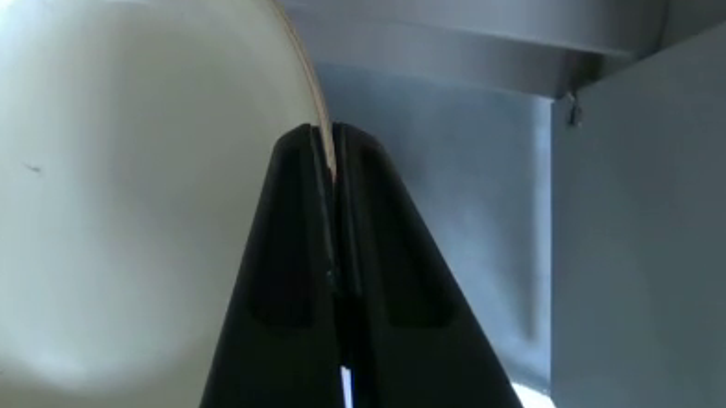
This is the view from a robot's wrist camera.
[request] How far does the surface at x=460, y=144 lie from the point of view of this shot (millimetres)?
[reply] 939 mm
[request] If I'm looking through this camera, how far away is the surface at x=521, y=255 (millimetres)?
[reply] 955 mm
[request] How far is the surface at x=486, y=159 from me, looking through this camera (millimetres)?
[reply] 938 mm
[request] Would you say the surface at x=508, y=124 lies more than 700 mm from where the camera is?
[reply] Yes
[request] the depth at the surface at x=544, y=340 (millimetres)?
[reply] 967 mm
